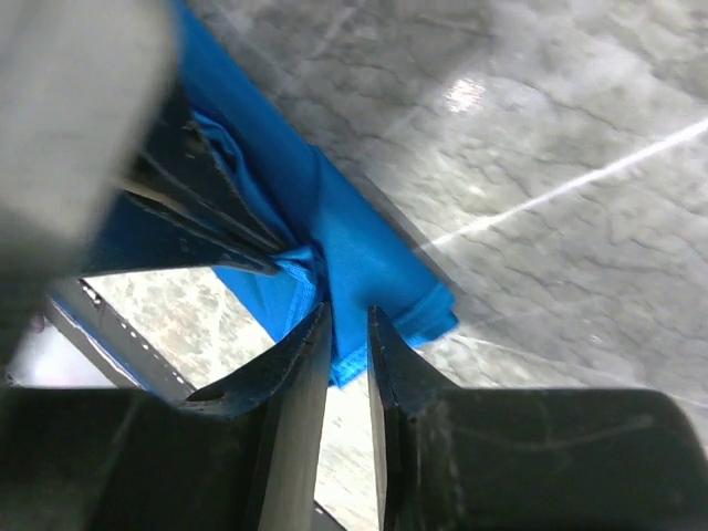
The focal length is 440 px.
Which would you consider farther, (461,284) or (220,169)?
(461,284)

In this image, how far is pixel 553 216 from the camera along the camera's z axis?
12.4cm

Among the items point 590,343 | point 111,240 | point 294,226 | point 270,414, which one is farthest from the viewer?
point 294,226

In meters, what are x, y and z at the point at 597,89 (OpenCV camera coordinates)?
(0.057, -0.042, 0.104)

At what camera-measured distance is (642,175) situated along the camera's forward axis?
0.108 m

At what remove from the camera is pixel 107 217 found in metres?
0.088

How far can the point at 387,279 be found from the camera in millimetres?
154

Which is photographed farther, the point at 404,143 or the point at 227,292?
the point at 227,292

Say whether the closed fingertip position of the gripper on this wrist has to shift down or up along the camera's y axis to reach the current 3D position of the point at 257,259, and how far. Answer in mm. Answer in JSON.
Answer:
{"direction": "up", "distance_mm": 20}

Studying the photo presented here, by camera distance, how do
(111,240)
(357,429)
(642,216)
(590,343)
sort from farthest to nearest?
(357,429) > (590,343) > (642,216) > (111,240)

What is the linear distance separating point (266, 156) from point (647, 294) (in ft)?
0.428

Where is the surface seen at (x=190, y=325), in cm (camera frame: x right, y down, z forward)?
(-11.0, 4.0, 27.9)

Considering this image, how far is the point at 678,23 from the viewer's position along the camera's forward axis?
3.58 inches

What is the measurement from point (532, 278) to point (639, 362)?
0.133 feet

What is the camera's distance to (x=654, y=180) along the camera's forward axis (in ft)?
0.350

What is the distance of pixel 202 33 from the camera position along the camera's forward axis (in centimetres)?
15.5

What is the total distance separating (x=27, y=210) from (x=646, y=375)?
0.158 meters

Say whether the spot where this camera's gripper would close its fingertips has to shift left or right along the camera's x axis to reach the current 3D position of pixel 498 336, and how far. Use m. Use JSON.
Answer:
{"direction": "right", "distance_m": 0.054}

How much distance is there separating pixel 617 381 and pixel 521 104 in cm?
9.2

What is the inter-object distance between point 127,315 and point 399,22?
301mm

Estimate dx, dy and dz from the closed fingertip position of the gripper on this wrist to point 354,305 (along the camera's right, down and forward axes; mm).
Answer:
(2, -3, 14)

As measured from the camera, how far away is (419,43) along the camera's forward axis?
0.120m

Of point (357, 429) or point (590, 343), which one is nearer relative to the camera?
point (590, 343)

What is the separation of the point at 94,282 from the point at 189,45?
0.246 m

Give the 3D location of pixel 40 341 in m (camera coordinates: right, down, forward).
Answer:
(-0.367, 0.089, 0.491)

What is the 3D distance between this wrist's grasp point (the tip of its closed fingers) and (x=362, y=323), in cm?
1.7

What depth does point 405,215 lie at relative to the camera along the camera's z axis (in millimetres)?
151
